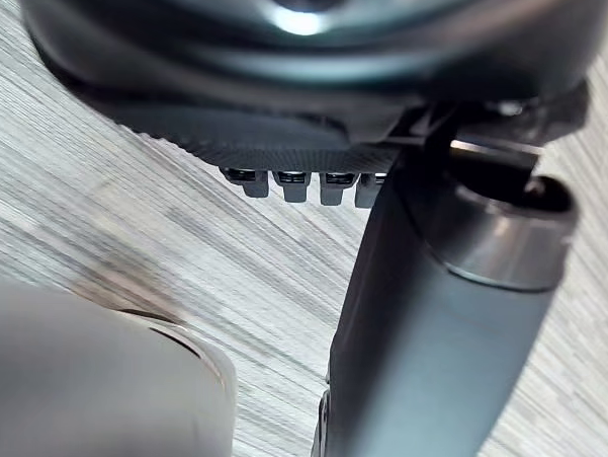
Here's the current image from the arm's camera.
pixel (287, 341) z-depth: 58.0 centimeters
pixel (336, 121) z-depth: 5.2 centimeters
pixel (112, 192) z-depth: 50.5 centimeters
pixel (424, 215) z-depth: 5.0 centimeters
pixel (269, 108) z-depth: 5.3 centimeters
pixel (134, 87) z-depth: 5.5 centimeters
3D distance between pixel (134, 87) and pixel (112, 192): 52.8 centimeters
